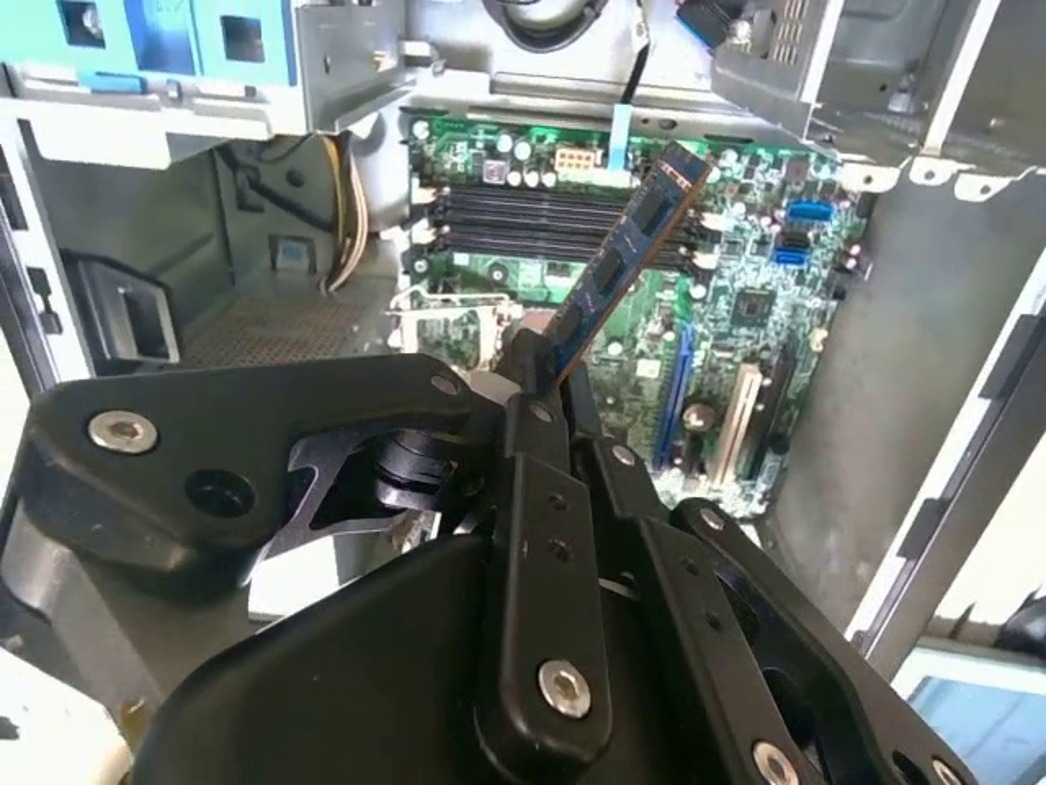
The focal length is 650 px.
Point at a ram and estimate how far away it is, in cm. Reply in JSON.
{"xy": [630, 246], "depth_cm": 14.0}
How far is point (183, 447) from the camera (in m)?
0.07
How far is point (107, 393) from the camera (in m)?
0.07
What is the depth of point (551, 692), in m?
0.06
